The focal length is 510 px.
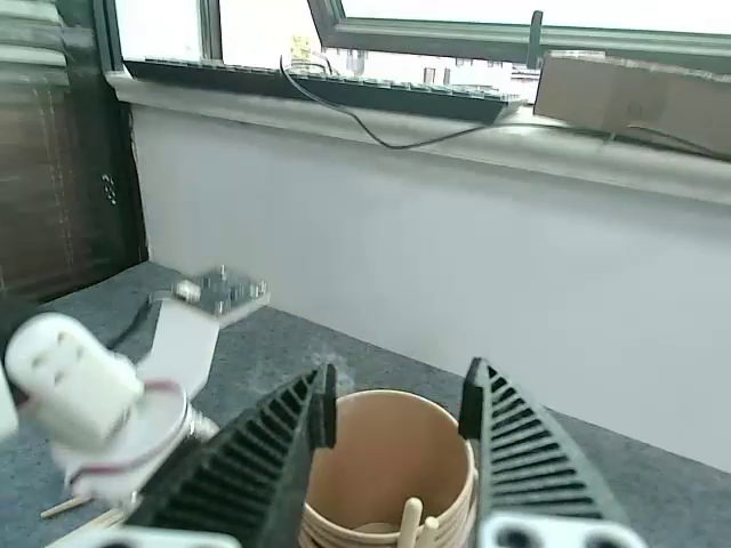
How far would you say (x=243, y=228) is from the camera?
0.668 meters

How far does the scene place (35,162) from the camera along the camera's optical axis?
2.161 ft

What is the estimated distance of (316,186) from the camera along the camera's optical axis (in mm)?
580

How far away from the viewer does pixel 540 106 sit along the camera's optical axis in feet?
1.431

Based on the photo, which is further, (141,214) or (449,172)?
(141,214)

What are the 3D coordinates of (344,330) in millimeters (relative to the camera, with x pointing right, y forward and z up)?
(-35, 626, -69)

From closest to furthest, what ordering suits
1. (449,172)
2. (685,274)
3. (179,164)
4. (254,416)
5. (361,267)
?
(254,416), (685,274), (449,172), (361,267), (179,164)

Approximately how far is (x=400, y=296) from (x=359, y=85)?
0.732 ft

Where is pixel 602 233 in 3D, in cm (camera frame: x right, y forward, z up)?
(18.9, 42.6, 3.4)

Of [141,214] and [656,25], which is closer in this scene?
[656,25]

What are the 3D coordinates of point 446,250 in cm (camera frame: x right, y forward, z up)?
(7.3, 51.4, 2.4)

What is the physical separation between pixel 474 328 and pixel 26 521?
41.3 cm

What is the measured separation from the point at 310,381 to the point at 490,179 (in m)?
0.383

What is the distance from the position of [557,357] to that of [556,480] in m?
0.428

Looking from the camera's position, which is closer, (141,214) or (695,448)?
(695,448)

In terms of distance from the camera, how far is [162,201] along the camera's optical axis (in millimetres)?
739

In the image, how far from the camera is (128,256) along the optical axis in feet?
2.615

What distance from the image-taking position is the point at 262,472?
0.090 metres

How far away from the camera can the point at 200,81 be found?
62.9 cm

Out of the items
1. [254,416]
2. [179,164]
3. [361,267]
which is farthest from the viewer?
[179,164]

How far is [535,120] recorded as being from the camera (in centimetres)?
46.0

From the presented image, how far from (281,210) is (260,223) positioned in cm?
4.2

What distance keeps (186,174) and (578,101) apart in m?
0.500
